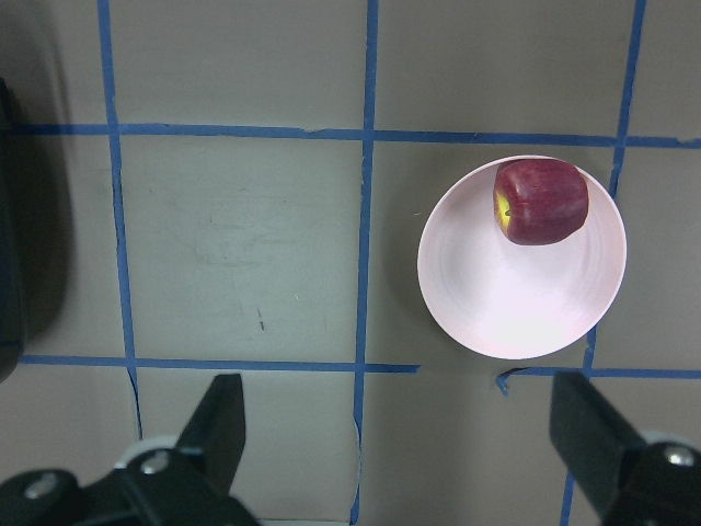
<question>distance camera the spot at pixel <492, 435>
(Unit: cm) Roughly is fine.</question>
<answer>55</answer>
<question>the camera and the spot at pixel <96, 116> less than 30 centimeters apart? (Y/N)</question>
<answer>N</answer>
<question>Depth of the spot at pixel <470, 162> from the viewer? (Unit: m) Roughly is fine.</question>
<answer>0.49</answer>
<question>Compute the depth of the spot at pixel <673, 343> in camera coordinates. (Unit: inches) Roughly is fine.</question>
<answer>21</answer>
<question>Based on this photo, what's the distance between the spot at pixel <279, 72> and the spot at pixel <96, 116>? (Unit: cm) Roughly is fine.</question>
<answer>17</answer>
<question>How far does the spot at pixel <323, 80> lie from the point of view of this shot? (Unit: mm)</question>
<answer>467</answer>
